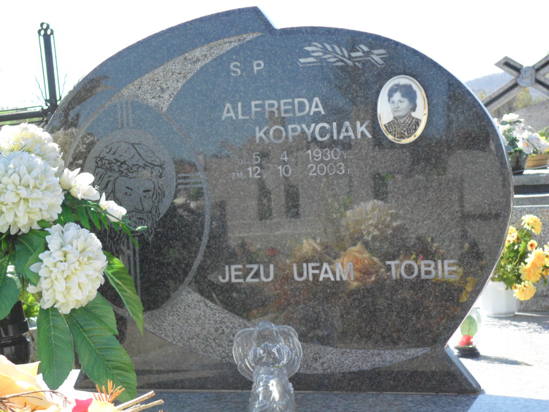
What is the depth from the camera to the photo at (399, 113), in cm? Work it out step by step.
Opposite edges: (402, 75), (402, 143)
True size across the line of sight ≈ 14.6 cm
Apparent size = 143 - 75 = 68 px
Focal length ≈ 1170 px
Depth = focal length * true size / apparent size = 1170 * 14.6 / 68 = 251.2 cm
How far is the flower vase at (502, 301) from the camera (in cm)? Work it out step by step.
Opposite edges: (480, 301), (518, 301)
True size across the line of sight ≈ 11.0 cm
Apparent size = 518 - 480 = 38 px
Depth = focal length * true size / apparent size = 1170 * 11.0 / 38 = 338.7 cm
